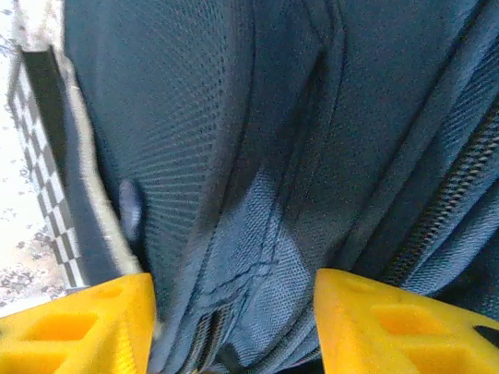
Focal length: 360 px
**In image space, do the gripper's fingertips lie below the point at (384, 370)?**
no

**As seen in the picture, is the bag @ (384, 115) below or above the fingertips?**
above

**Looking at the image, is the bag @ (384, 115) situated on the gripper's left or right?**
right

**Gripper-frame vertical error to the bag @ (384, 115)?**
up: 42 mm

